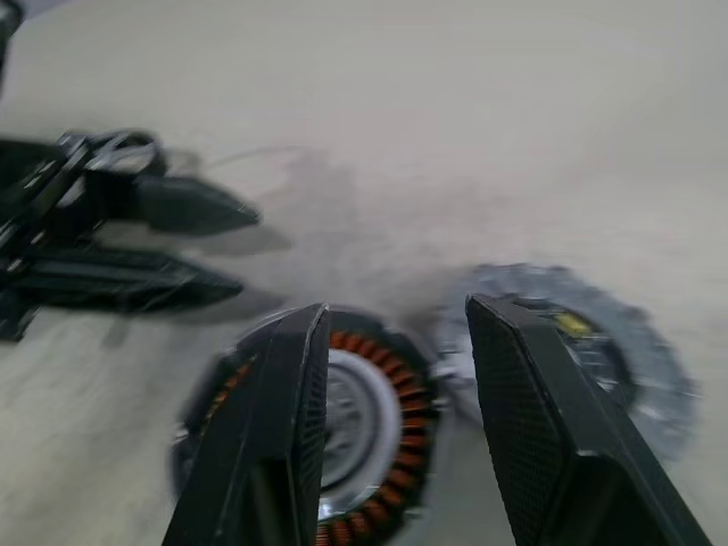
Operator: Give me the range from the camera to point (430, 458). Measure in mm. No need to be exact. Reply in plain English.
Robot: Its depth is about 140 millimetres.
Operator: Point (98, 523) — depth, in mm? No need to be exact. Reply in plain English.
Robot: About 165 millimetres from the camera.
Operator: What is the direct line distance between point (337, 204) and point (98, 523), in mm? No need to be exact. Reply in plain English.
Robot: That's roughly 182 millimetres.
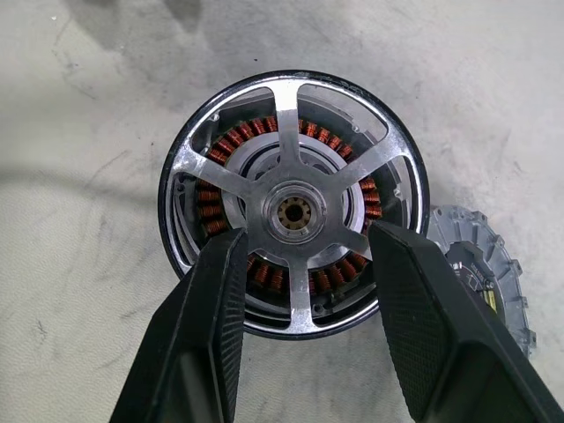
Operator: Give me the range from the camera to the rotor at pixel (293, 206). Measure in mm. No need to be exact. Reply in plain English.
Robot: Its depth is about 107 millimetres.
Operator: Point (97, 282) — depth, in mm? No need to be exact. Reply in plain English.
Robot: About 128 millimetres from the camera.
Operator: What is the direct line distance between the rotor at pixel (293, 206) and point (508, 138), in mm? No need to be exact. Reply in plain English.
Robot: That's roughly 194 millimetres.
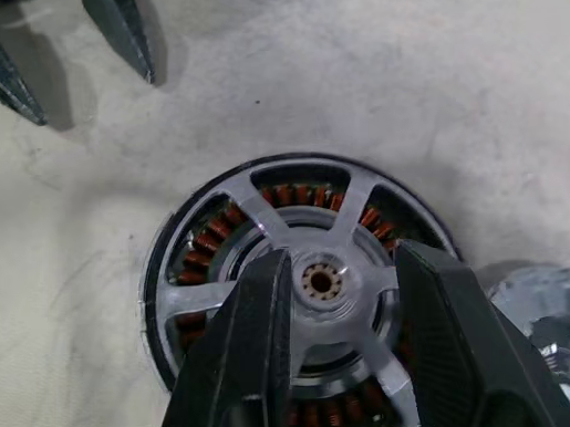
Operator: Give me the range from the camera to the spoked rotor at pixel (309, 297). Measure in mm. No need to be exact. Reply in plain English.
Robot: Its depth is about 114 millimetres.
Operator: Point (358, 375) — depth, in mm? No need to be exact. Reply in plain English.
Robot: About 112 millimetres from the camera.
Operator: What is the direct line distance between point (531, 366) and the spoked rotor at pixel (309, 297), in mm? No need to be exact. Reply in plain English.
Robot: That's roughly 62 millimetres.
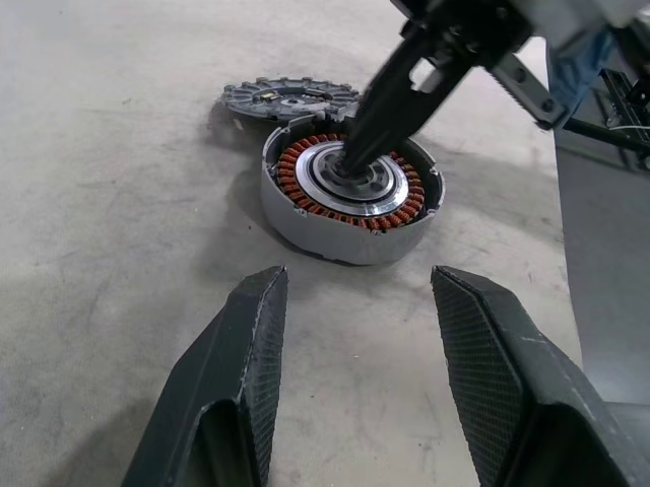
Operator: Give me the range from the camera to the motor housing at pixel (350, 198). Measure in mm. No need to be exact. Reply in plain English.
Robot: Its depth is about 189 millimetres.
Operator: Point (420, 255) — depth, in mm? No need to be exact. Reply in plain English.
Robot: About 206 millimetres from the camera.
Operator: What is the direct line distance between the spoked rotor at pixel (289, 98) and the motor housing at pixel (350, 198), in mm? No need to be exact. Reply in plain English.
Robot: That's roughly 112 millimetres.
